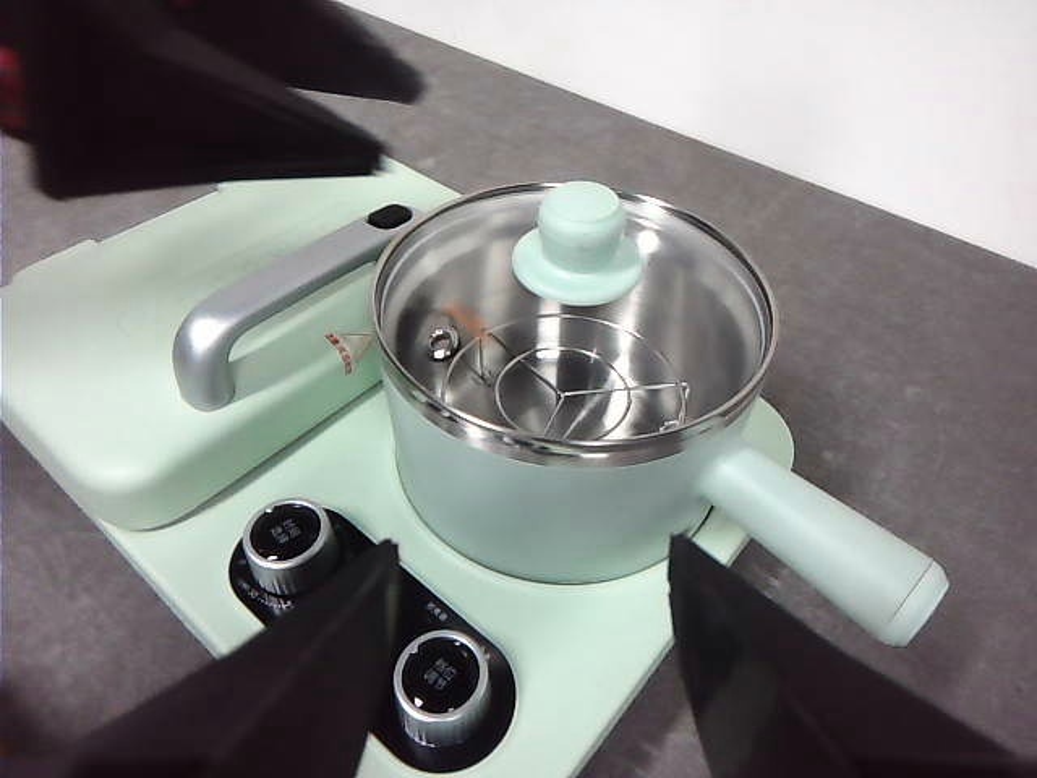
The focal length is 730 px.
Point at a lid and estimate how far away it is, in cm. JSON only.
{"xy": [509, 352], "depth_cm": 33.9}
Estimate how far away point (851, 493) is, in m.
0.408
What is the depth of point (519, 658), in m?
0.278
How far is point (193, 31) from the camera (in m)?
0.204
